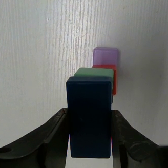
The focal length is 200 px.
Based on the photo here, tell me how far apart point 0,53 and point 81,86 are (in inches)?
8.06

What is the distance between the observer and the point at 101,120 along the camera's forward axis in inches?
5.65

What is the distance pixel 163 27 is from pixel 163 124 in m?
0.140

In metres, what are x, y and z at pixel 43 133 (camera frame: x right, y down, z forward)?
(-0.019, 0.024, 0.096)

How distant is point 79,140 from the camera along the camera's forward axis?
150 millimetres

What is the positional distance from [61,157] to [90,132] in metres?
0.037

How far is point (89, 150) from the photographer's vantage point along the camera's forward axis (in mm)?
152

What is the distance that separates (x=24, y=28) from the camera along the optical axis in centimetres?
28.5

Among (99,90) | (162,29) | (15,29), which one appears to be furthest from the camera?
(15,29)

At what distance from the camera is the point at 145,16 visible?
260 mm

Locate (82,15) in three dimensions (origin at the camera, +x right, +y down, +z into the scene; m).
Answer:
(-0.002, -0.090, 0.270)

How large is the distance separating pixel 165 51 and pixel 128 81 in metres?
0.064

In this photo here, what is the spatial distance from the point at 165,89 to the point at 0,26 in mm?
248

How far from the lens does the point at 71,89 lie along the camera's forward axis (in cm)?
13.9

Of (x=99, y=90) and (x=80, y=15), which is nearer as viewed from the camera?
(x=99, y=90)

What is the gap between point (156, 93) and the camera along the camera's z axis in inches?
11.14

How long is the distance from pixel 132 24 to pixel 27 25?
0.142m

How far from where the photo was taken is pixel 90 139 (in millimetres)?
149

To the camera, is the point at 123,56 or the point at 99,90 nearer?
the point at 99,90

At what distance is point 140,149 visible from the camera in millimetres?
74

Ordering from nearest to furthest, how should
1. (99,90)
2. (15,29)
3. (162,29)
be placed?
1. (99,90)
2. (162,29)
3. (15,29)

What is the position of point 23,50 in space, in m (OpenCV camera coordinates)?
(-0.086, -0.047, 0.293)

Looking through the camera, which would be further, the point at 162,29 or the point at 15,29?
the point at 15,29
